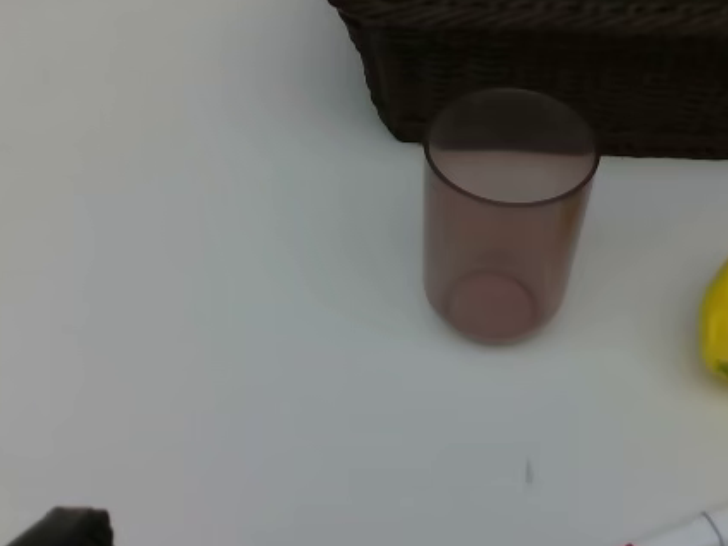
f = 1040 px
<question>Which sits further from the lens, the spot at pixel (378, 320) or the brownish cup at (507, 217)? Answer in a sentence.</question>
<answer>Checking the brownish cup at (507, 217) against the spot at pixel (378, 320), the farther from the camera turns out to be the spot at pixel (378, 320).</answer>
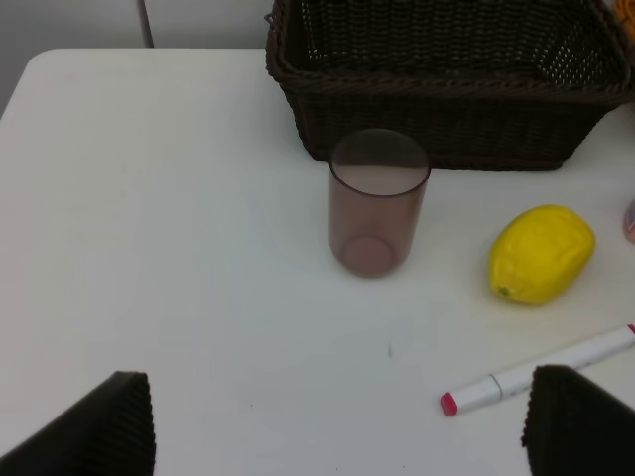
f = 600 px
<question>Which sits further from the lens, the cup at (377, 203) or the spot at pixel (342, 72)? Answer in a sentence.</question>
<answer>Checking the spot at pixel (342, 72) against the cup at (377, 203), the farther from the camera turns out to be the spot at pixel (342, 72).</answer>
